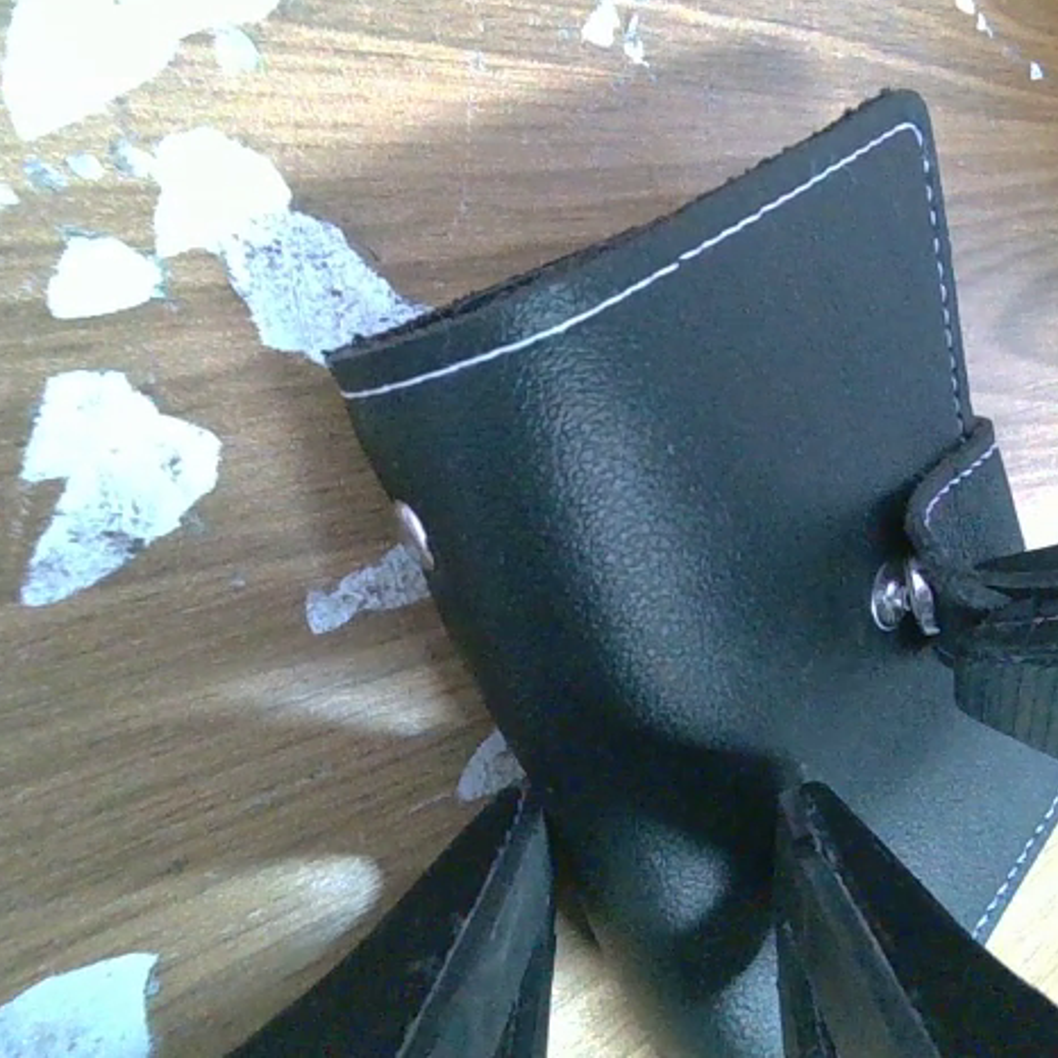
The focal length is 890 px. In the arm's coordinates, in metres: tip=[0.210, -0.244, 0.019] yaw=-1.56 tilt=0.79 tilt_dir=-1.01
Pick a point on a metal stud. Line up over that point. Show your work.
Metal stud: at (907, 598)
Going straight down, the gripper lands at: (662, 842)
Offset right in the picture: about 0.028 m
Offset up in the picture: about 0.025 m
Picture right, in the arm's axes = (cos(yaw), sin(yaw)) = (cos(-1.56), sin(-1.56)) = (0.011, -1.000)
Picture up, in the arm's axes = (-sin(yaw), cos(yaw)) = (1.000, 0.011)
Move = offset right * picture right + offset up * picture up = 0.028 * (0.011, -1.000) + 0.025 * (1.000, 0.011) = (0.025, -0.028) m
Goal = tip + move = (0.210, -0.244) + (0.025, -0.028) = (0.235, -0.272) m
Length of the move = sqrt(0.025^2 + (-0.028)^2) = 0.038 m
Already lined up (within 0.02 m)? 0.038 >= 0.02, so no
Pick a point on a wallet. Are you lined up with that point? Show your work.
Wallet: at (693, 468)
Going straight down, the gripper lands at: (662, 842)
Offset right in the picture: about -0.006 m (measured in the arm's xy plane; from this camera angle, the point appears right of the landing spot)
Offset up in the picture: about 0.040 m
Picture right, in the arm's axes = (cos(yaw), sin(yaw)) = (cos(-1.56), sin(-1.56)) = (0.011, -1.000)
Picture up, in the arm's axes = (-sin(yaw), cos(yaw)) = (1.000, 0.011)
Move = offset right * picture right + offset up * picture up = -0.006 * (0.011, -1.000) + 0.040 * (1.000, 0.011) = (0.040, 0.006) m
Goal = tip + move = (0.210, -0.244) + (0.040, 0.006) = (0.250, -0.238) m
Length of the move = sqrt(0.040^2 + 0.006^2) = 0.040 m
Lined up (within 0.02 m)? 0.040 >= 0.02, so no
